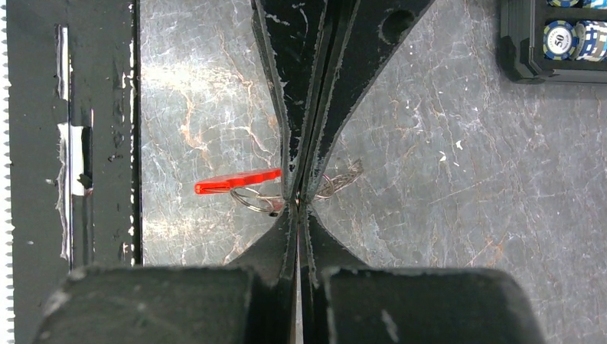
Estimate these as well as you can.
Identify the one closer to the camera: the point at (158, 64) or the point at (601, 177).
the point at (158, 64)

What is the depth value of the point at (542, 319)? Measure in metres. A rough figure will do.
0.40 m

I need the actual distance from the point at (202, 142) to the point at (542, 319), not the on-screen one. Measure in metres. A rough figure will do.
0.45 m

So how far away from us is the point at (171, 73) in this picture? Measure in metres. A rough figure will do.
0.34 m

Please identify which of the point at (313, 169) and the point at (112, 55) is nearest the camera.
the point at (313, 169)

From the camera, how far is the point at (202, 142)? Measure in metres. A rough figure will do.
0.34 m

dist the point at (171, 73) to the point at (313, 169)? Measure in metres. A rough figure will do.
0.28 m

what's the real distance the point at (158, 64) to the point at (601, 177)
Measure in metres. A rough figure will do.
0.53 m

